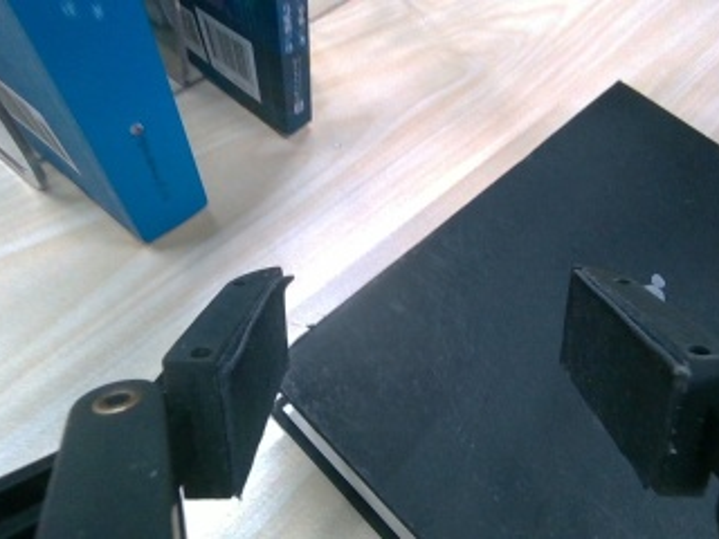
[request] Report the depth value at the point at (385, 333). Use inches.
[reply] about 5.4 in
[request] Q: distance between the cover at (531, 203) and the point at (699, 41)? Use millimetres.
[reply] about 287 mm
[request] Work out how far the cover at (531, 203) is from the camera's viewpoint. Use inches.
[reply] about 6.8 in
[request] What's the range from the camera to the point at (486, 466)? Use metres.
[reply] about 0.121 m
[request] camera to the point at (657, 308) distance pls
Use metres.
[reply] about 0.075 m
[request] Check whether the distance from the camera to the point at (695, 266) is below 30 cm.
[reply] yes
